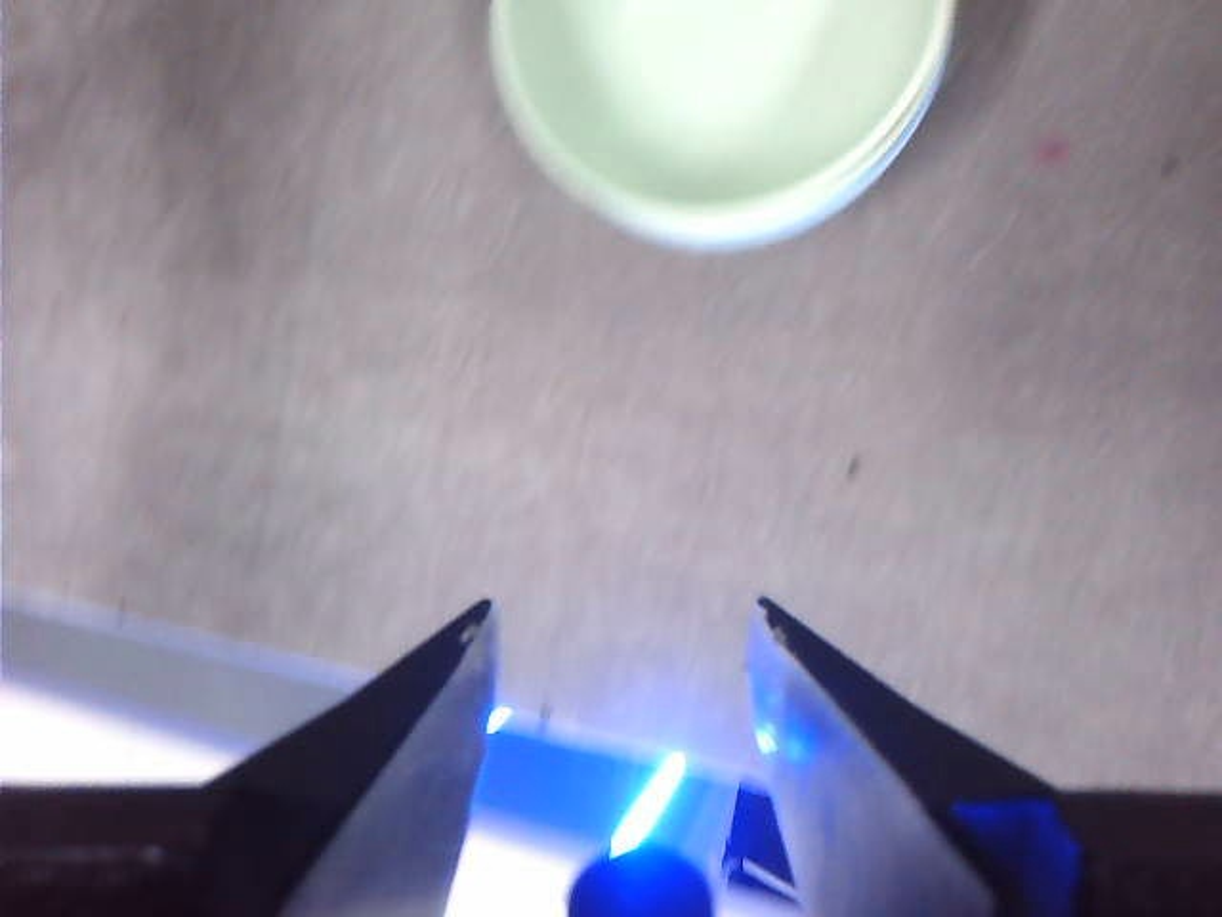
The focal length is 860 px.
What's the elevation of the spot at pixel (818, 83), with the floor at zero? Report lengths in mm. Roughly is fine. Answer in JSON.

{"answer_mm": 15}

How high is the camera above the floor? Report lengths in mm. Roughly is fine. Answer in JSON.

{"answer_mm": 336}

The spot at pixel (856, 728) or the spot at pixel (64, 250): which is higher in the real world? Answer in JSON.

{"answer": "spot at pixel (856, 728)"}

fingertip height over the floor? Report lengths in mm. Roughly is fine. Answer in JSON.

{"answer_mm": 217}

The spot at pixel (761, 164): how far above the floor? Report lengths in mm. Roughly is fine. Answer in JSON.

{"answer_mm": 21}

